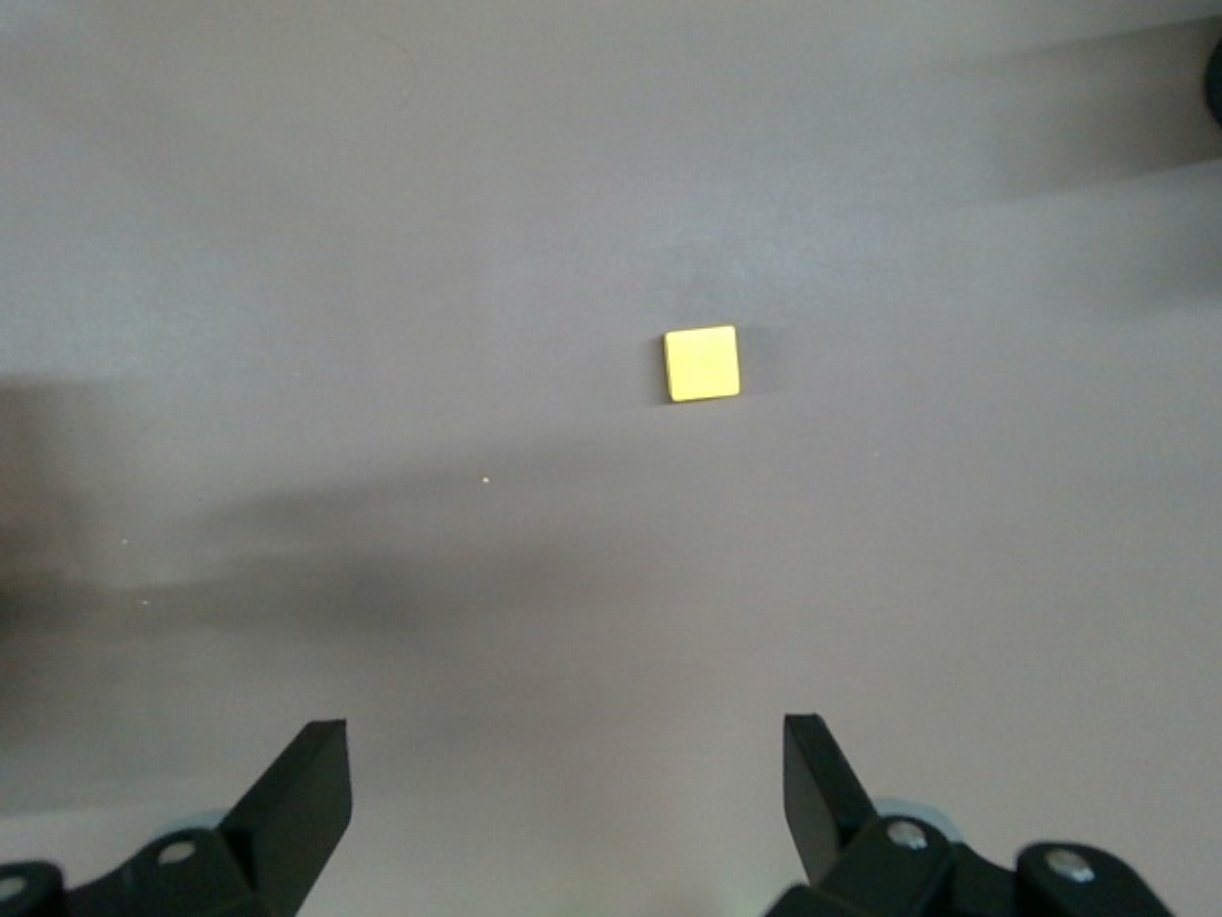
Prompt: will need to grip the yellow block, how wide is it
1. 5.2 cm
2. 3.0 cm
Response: 1

